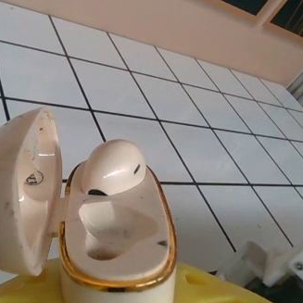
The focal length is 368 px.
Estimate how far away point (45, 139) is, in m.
0.092
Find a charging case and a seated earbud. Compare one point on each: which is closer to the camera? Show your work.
Charging case: at (116, 282), depth: about 5.9 cm
Seated earbud: at (112, 170), depth: about 8.3 cm
Compare the depths: 5.9 < 8.3
Closer: charging case
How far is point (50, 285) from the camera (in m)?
0.073
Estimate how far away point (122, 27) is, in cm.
58.1
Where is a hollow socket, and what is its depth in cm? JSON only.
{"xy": [107, 237], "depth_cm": 7.3}
